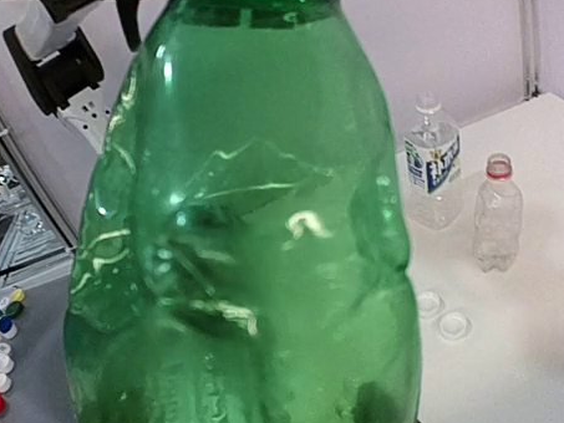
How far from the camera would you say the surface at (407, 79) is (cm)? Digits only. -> 74.3
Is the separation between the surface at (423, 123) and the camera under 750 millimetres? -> Yes.
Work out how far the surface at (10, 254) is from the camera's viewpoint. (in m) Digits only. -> 0.883
